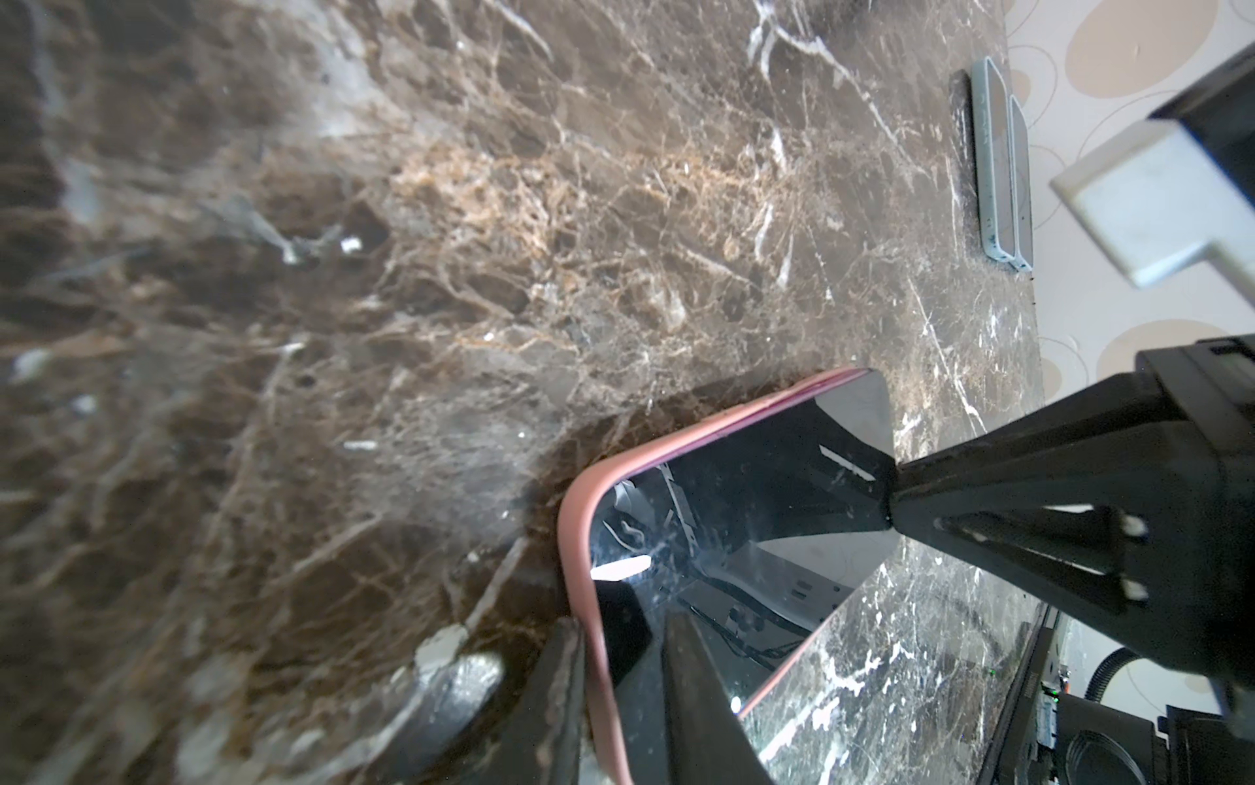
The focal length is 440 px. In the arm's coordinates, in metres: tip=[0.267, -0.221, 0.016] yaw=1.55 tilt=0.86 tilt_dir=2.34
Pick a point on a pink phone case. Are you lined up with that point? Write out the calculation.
Pink phone case: pixel (612, 470)
Where the gripper would land if it went straight down: (618, 647)
Gap right in the picture ≈ -0.002 m
Gap up in the picture ≈ 0.036 m
Picture right, in the arm's axes = (cos(yaw), sin(yaw)) = (cos(1.55), sin(1.55)) = (0.021, 1.000)
Picture up, in the arm's axes = (-sin(yaw), cos(yaw)) = (-1.000, 0.021)
Move = gap right × picture right + gap up × picture up = -0.002 × (0.021, 1.000) + 0.036 × (-1.000, 0.021) = (-0.036, -0.001) m
Goal = tip + move = (0.267, -0.221) + (-0.036, -0.001) = (0.231, -0.222) m
Distance to move = √((-0.036)² + (-0.001)²) = 0.036 m
Lined up (within 0.02 m)? 0.036 ≥ 0.02, so no
